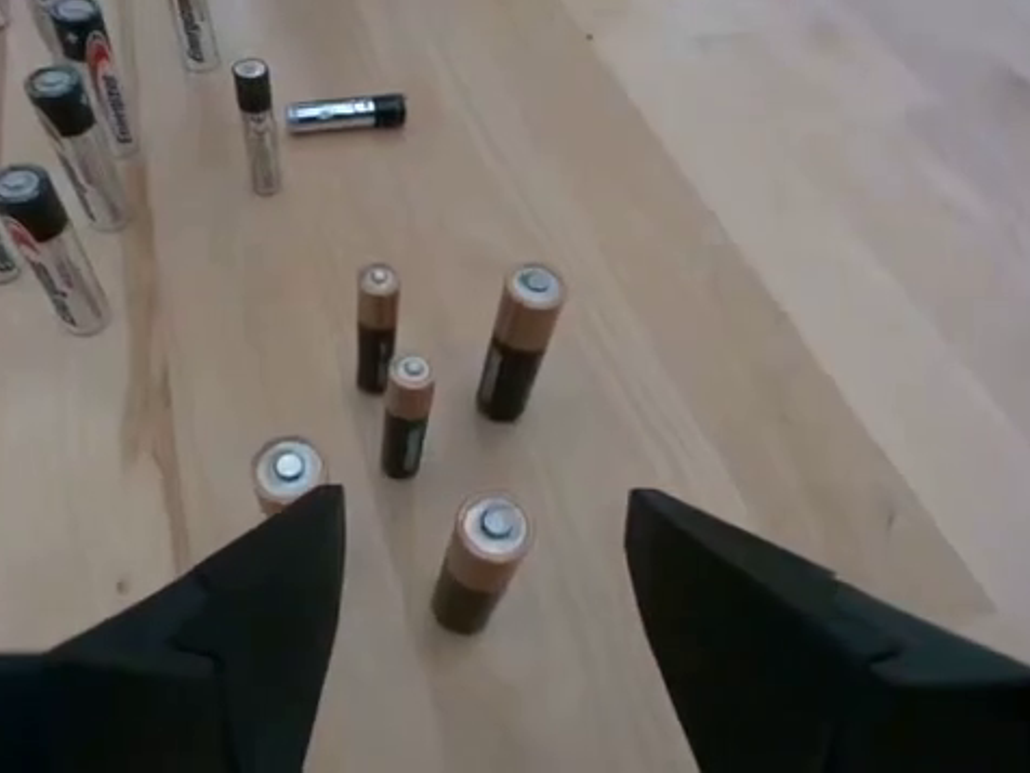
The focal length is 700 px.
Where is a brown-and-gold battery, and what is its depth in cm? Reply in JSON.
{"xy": [379, 282], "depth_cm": 16.0}
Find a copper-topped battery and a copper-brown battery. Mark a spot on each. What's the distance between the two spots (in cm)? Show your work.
Copper-topped battery: pixel (286, 462), depth ≈ 12.6 cm
Copper-brown battery: pixel (494, 533), depth ≈ 12.1 cm
Difference in the image plane ≈ 3.9 cm
Depth difference = 12.6 - 12.1 = 0.5 cm
Distance = √(difference in the image plane² + depth difference²) = √(3.9² + 0.5²) = 3.9 cm
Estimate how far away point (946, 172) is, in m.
0.268
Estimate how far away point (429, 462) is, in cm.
18.3
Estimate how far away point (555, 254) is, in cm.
22.8
